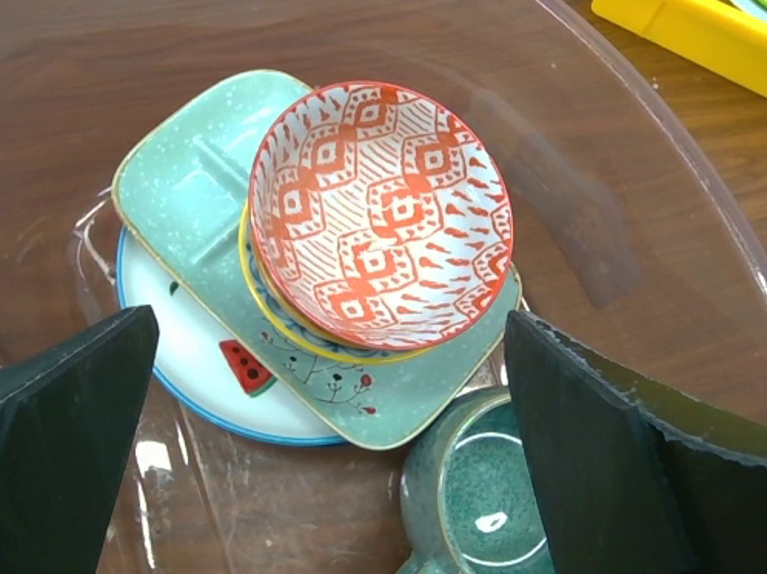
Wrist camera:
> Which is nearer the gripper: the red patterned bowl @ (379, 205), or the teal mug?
It would be the red patterned bowl.
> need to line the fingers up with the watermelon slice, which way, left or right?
Looks like left.
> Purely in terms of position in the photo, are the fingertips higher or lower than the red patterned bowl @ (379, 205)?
The fingertips are lower in the photo.
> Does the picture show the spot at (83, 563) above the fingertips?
No.
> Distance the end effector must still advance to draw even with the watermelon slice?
2.7 inches in the pointing direction.
